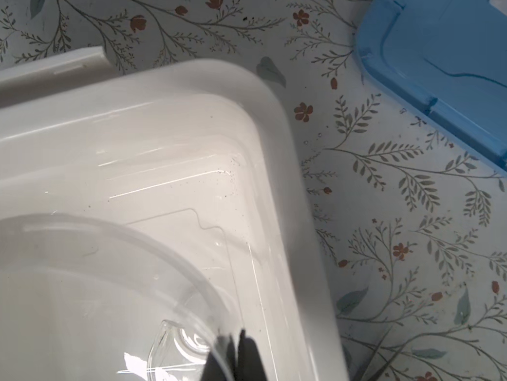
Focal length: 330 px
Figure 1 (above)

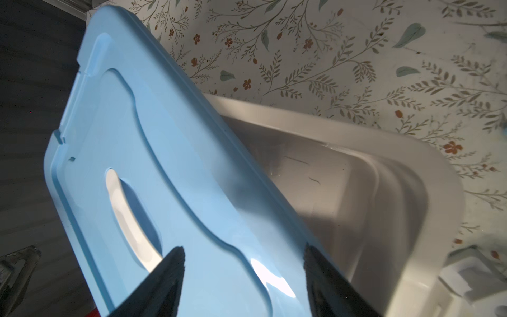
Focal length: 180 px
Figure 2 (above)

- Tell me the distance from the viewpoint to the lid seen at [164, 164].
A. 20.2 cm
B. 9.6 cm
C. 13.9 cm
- C
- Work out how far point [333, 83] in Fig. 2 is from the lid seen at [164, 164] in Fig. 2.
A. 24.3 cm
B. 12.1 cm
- A
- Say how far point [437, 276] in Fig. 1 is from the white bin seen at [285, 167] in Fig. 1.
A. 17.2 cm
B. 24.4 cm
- B
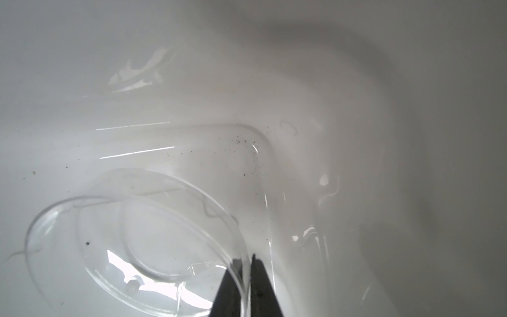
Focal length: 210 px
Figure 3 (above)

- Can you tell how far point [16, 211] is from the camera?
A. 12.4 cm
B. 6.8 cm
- A
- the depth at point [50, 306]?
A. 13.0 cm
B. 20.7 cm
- A
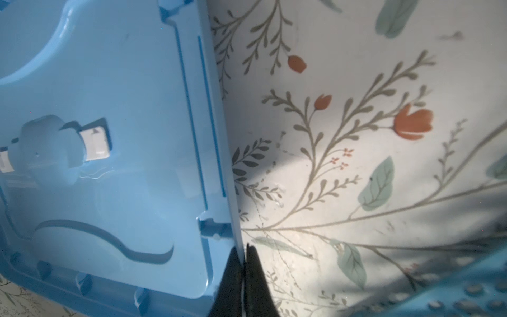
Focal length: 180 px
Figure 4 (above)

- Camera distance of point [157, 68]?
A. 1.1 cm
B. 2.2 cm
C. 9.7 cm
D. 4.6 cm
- C
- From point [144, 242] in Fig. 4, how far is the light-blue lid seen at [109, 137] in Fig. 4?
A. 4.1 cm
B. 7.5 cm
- B
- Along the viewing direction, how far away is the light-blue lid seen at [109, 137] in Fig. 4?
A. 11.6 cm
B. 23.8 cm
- A
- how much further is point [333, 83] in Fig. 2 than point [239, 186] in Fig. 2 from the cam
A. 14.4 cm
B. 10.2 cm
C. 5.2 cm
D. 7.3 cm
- A
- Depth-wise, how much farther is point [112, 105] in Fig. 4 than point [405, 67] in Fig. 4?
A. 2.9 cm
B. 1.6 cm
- A
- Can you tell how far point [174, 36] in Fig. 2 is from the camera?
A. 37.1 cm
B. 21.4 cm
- A
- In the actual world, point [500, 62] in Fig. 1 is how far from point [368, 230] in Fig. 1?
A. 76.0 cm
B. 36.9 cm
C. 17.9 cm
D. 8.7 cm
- C
